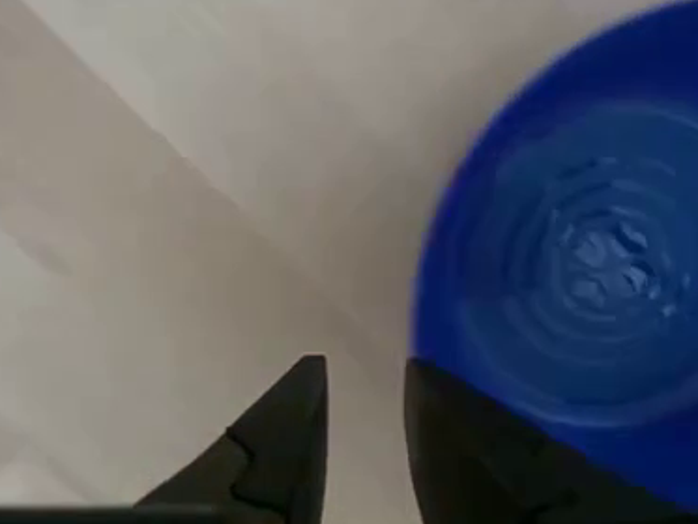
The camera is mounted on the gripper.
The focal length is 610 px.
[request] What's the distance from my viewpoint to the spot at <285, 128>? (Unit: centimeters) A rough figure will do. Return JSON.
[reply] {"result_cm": 15}
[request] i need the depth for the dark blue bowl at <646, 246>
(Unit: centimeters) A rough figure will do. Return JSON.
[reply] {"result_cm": 16}
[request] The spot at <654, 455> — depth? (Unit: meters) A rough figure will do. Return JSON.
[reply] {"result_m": 0.17}
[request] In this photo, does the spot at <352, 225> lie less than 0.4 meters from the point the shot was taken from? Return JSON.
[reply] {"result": true}
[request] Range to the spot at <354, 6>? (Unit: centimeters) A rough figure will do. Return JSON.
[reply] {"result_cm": 15}
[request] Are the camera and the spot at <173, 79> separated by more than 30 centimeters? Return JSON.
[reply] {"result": false}
